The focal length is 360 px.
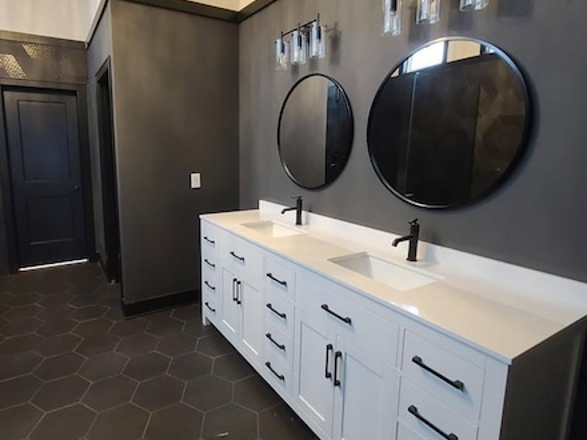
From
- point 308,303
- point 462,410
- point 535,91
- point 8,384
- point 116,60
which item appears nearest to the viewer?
point 462,410

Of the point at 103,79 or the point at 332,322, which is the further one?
the point at 103,79

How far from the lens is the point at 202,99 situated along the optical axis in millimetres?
2875

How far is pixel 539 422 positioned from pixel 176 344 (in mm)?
2071

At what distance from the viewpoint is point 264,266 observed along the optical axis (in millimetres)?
2000

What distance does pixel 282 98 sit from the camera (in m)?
2.61

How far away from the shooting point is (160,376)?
2.19 m

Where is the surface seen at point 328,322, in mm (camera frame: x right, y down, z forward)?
(139, 434, 1601)

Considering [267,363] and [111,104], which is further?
[111,104]

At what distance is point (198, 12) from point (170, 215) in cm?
168

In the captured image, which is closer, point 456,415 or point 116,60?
point 456,415

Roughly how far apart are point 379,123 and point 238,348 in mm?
1641

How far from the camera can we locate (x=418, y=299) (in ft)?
4.45

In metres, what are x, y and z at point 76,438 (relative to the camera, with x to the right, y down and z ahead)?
(-1.07, 1.07, 1.72)

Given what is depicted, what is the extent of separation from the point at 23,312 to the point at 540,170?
3607 millimetres

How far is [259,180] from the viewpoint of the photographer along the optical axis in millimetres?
2989

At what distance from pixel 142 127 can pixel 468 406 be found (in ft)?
8.47

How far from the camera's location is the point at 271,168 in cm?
283

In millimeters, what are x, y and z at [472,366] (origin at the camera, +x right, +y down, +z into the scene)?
(502, 411, 1114)

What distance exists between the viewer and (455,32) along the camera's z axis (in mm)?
1563

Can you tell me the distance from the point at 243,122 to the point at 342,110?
1202 mm

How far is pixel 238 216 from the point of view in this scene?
9.00 ft

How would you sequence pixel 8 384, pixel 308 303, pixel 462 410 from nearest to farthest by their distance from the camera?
pixel 462 410
pixel 308 303
pixel 8 384
